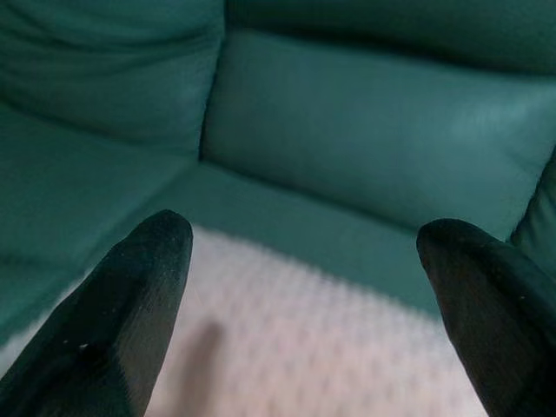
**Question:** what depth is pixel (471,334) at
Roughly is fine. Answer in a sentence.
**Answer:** Seen from the camera, pixel (471,334) lies at a depth of 8 cm.

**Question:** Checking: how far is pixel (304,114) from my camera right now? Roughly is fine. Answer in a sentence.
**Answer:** The distance from the camera to pixel (304,114) is 57 cm.

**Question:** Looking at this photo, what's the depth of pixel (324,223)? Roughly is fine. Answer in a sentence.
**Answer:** Seen from the camera, pixel (324,223) lies at a depth of 56 cm.

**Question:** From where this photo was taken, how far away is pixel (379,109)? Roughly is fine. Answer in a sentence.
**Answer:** Measured from the camera, pixel (379,109) is 55 cm away.

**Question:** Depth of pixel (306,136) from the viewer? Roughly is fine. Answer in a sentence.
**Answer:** The camera depth at pixel (306,136) is 58 cm.

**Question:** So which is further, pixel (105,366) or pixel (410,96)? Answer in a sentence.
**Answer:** When pixel (105,366) and pixel (410,96) are compared by camera distance, the farther is pixel (410,96).

